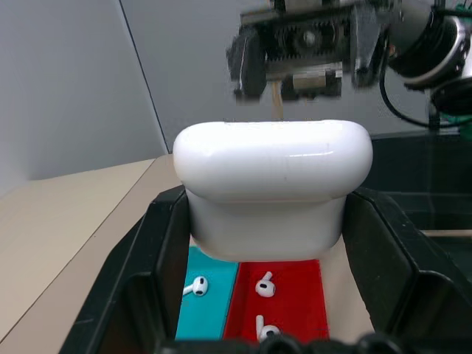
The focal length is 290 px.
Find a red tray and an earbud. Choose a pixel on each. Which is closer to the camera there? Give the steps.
Red tray: pixel (304, 316), depth ≈ 23.9 cm
Earbud: pixel (264, 287), depth ≈ 27.2 cm
Compare the depths: 23.9 < 27.2
Closer to the camera: red tray
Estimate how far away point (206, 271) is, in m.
0.320
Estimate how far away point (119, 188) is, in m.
0.632
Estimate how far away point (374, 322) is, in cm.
7.2
